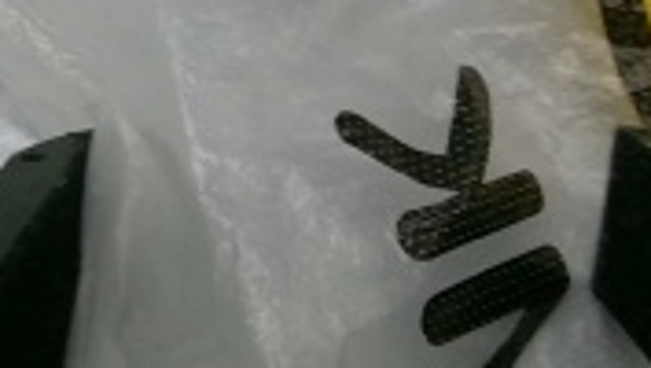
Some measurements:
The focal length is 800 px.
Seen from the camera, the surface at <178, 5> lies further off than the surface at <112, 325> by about 2.4 cm.
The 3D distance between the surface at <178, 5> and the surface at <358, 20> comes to 2.6 cm.
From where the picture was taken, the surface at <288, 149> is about 10.1 cm away.
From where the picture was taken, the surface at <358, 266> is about 9.5 cm away.
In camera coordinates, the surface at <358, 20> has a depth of 11.6 cm.
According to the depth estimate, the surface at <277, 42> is 11.2 cm from the camera.
